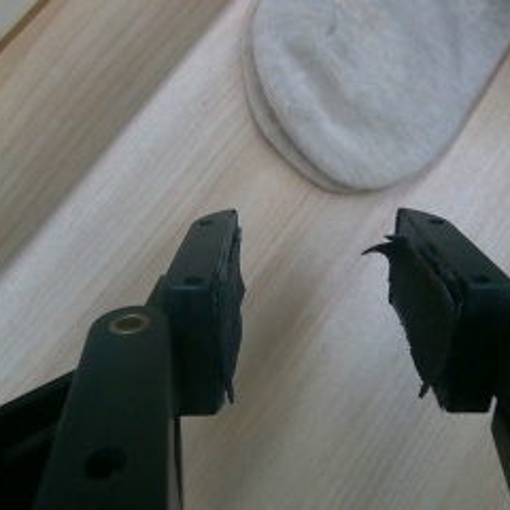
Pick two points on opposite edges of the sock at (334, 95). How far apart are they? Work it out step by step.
Actual size: about 8.0 cm
Edge pixels: (247, 95), (479, 95)
Size in the image = 479 - 247 = 232 px
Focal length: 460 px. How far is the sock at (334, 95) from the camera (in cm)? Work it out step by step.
Distance = focal length * actual size / size in the image = 460 * 8.0 / 232 = 15.9 cm
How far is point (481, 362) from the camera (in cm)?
7.9
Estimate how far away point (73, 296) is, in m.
0.14
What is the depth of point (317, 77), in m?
0.15
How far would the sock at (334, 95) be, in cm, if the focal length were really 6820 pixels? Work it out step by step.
Distance = focal length * actual size / size in the image = 6820 * 8.0 / 232 = 235.2 cm
